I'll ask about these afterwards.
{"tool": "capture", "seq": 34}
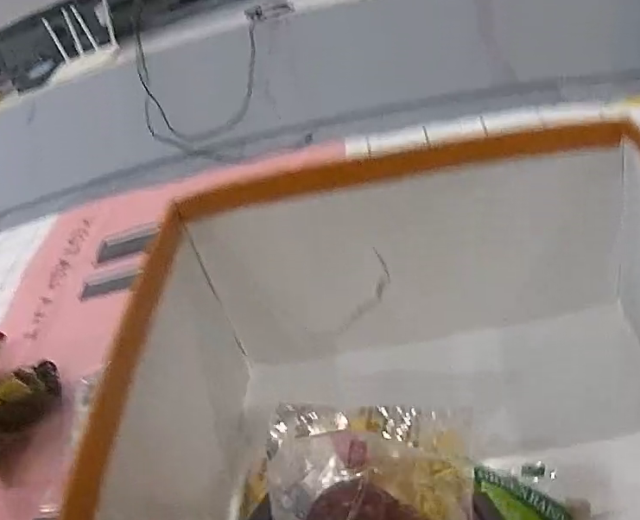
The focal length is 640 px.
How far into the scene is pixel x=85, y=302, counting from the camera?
46.0 centimetres

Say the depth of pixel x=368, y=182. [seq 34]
27.9 centimetres

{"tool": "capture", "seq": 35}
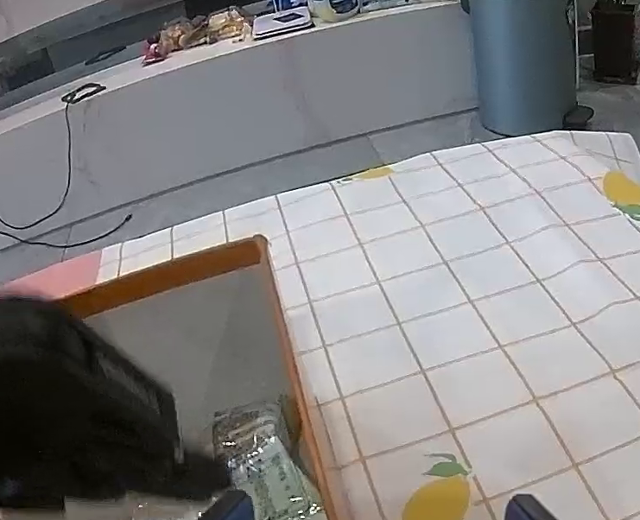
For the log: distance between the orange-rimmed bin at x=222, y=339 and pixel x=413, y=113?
135.0 centimetres

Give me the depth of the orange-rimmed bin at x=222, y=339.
32.1 centimetres

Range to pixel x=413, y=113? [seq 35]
157.9 centimetres

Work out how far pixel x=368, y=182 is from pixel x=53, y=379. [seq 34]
23.7 centimetres

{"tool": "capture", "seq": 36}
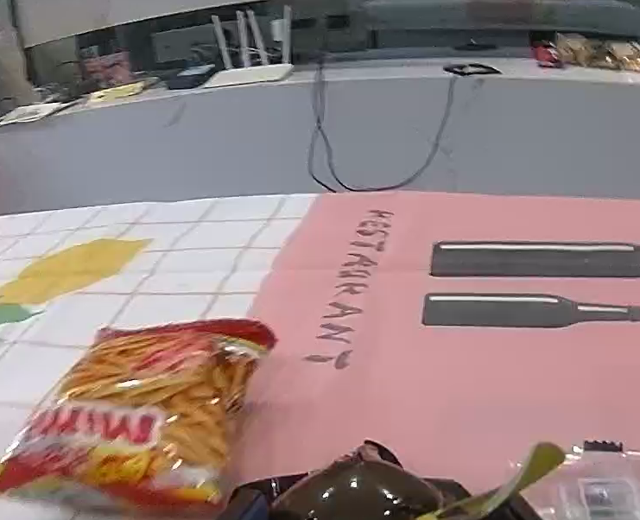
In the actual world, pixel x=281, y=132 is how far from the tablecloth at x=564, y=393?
128.1 centimetres

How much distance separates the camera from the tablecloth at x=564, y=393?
21.4 centimetres

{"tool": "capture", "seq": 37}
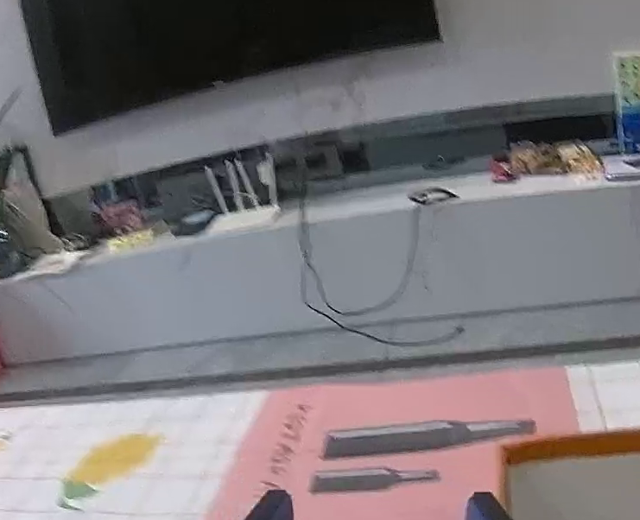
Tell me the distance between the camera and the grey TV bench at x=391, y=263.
158.7 centimetres

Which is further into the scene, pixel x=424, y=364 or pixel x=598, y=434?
pixel x=424, y=364

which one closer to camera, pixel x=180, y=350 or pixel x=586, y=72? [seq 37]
pixel x=586, y=72

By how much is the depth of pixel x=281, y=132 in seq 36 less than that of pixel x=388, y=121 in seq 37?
29.3 centimetres

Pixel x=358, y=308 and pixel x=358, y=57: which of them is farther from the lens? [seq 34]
pixel x=358, y=57

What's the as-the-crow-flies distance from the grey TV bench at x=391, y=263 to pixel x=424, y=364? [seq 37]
27.9 centimetres

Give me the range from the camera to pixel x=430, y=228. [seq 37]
153.4 centimetres

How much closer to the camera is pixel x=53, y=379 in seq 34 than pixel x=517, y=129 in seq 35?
107.5 centimetres

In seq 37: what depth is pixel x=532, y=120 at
165.5 centimetres

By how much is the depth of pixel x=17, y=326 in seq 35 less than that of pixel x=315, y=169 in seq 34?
12.8 centimetres

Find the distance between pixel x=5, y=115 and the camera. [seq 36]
171.9 centimetres

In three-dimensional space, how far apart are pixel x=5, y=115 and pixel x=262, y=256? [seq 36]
169.7 centimetres

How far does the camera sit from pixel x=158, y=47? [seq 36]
169.5 centimetres

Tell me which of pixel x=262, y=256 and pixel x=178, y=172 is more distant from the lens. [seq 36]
pixel x=178, y=172

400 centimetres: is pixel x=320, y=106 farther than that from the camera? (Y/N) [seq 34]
N

